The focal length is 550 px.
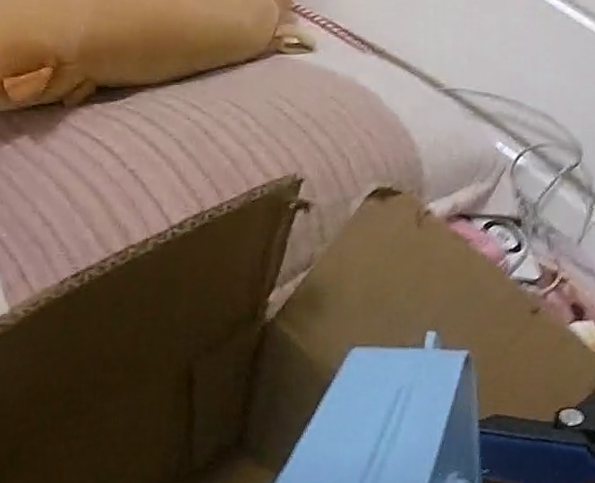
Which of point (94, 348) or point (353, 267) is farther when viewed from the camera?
point (353, 267)

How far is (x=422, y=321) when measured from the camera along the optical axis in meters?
0.196

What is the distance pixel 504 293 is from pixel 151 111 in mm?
272

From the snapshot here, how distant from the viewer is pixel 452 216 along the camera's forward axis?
0.463m

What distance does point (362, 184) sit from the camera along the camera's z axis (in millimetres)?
368

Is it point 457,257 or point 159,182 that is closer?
point 457,257

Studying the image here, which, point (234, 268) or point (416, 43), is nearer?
point (234, 268)

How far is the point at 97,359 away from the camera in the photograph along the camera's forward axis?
0.491 feet

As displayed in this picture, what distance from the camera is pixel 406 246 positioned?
0.205 m

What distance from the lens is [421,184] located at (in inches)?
16.22

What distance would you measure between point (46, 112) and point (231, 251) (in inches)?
11.36

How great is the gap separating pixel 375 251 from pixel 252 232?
0.057 metres

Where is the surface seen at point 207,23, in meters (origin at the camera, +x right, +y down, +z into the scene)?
(-0.076, -0.182, 0.424)

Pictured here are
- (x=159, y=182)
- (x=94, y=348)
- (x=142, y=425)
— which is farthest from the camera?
(x=159, y=182)

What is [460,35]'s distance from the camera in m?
0.541

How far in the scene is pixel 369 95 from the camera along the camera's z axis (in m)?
0.428

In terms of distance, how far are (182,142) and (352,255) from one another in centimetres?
17.2

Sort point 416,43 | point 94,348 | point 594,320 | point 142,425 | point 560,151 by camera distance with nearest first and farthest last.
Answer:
point 94,348 < point 142,425 < point 594,320 < point 560,151 < point 416,43

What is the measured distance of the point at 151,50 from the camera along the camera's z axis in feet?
1.286

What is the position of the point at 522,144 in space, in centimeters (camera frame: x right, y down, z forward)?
(22.6, -10.9, 53.2)

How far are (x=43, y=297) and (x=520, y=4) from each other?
535mm

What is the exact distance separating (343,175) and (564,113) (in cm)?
28.6

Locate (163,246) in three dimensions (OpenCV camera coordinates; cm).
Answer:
(-3.6, 0.0, 14.4)
